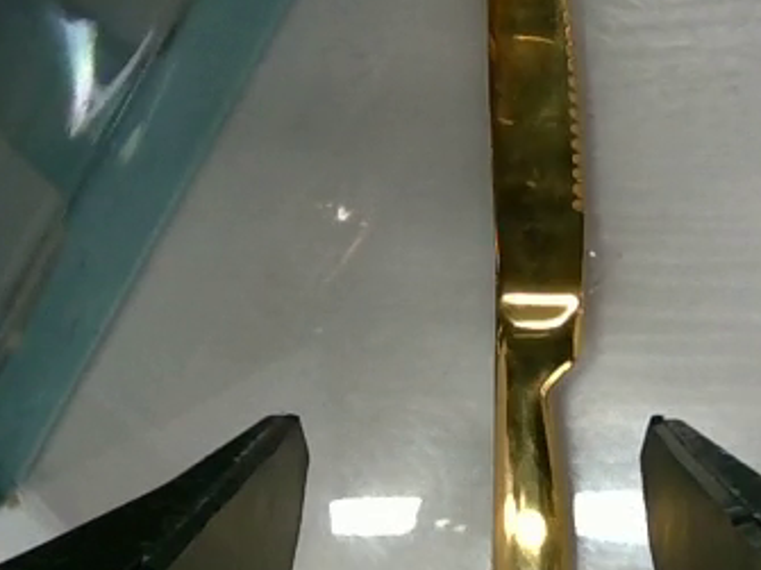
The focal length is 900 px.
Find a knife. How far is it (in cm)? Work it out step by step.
Pixel: (530, 35)
Edges: (498, 273), (582, 273)
Span in the image = 582 - 498 = 84 px
True span ~ 1.8 cm
Depth = focal length * true span / span in the image = 900 * 1.8 / 84 = 19.3 cm
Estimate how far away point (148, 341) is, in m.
0.236
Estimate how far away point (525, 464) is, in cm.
19.9
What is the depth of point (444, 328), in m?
0.207
